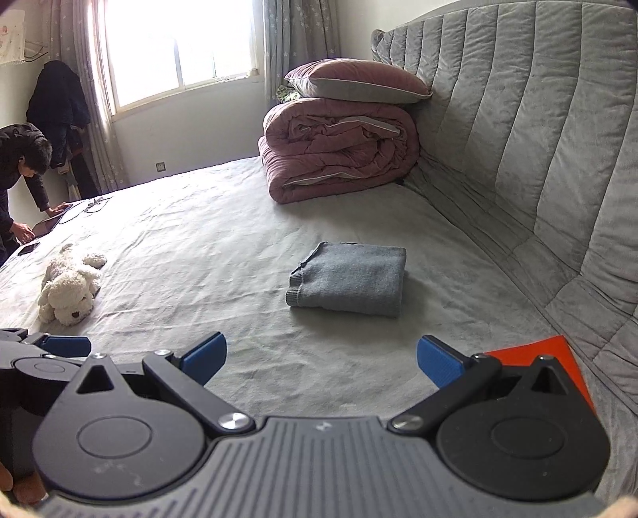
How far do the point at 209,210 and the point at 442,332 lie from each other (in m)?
0.84

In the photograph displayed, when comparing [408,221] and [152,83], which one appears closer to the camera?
[408,221]

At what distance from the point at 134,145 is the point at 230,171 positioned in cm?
161.2

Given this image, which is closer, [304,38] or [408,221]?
[408,221]

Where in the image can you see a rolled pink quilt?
[339, 155]

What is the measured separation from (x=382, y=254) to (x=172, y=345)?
0.44m

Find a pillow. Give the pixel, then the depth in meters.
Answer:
[355,82], 0.783 meters

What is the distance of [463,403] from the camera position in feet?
0.21

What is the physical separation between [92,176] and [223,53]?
5.378ft

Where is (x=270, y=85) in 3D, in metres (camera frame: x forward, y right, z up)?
(2.032, -0.406, 1.426)

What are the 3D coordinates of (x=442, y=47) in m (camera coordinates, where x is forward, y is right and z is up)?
(0.750, 0.412, 0.743)

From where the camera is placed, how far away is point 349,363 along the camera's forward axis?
0.43 m

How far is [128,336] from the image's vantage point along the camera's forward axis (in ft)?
1.63

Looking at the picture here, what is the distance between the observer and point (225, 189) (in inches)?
44.69

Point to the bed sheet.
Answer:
[199,239]

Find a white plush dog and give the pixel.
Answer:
(72, 285)

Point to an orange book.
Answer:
(534,351)

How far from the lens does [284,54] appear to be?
191.7 cm

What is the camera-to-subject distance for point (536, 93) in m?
0.44

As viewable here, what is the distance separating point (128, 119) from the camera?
2.01m

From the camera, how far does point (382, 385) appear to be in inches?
15.56

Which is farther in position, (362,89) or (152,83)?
(152,83)
